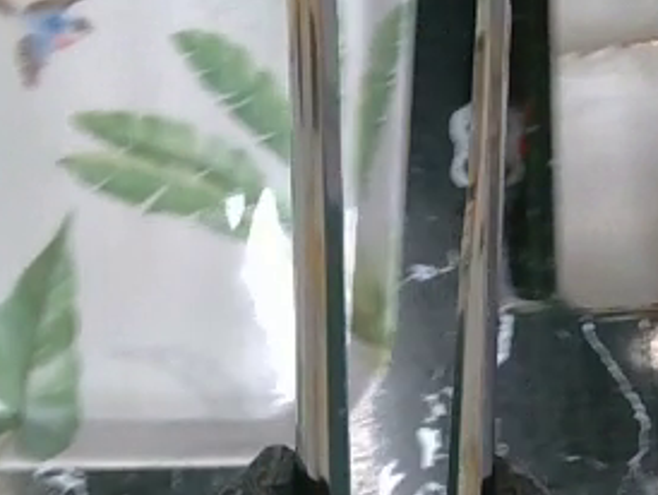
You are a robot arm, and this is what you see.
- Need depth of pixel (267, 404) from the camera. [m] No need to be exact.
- 0.31 m.
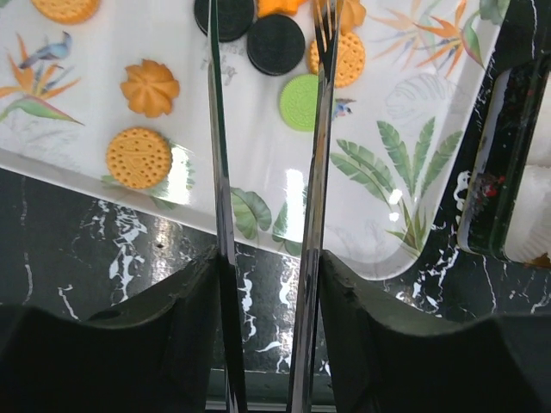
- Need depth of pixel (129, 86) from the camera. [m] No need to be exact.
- 0.25 m.
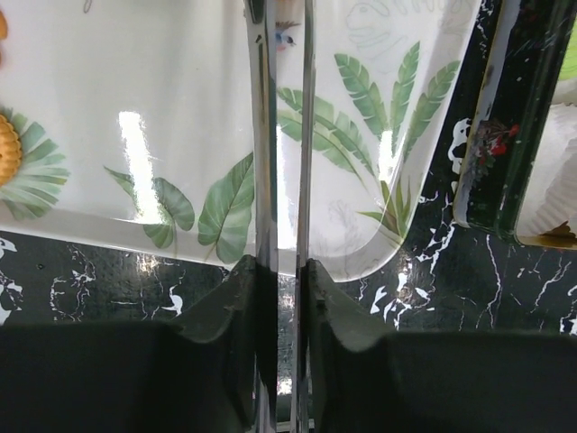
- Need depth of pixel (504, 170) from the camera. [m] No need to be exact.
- 0.20 m.
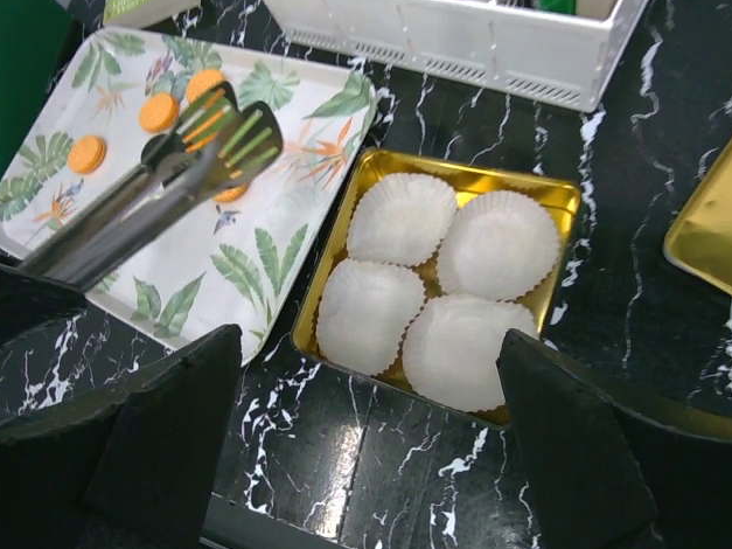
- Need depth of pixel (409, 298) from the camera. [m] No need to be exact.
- 0.34 m.
